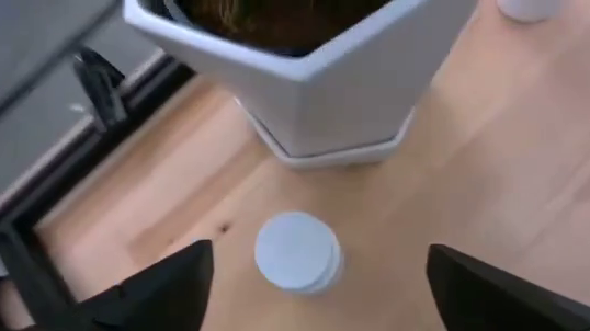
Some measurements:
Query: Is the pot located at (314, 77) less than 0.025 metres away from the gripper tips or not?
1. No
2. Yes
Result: 1
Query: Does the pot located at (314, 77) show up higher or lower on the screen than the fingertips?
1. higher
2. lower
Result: 1
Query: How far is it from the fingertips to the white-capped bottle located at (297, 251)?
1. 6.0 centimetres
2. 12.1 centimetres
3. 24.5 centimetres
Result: 1
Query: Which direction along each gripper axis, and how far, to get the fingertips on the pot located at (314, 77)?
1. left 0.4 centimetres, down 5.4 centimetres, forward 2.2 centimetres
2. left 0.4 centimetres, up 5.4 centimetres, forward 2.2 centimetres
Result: 2
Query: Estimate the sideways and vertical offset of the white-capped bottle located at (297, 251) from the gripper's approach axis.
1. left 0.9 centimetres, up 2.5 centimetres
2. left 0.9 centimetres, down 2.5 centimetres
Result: 2
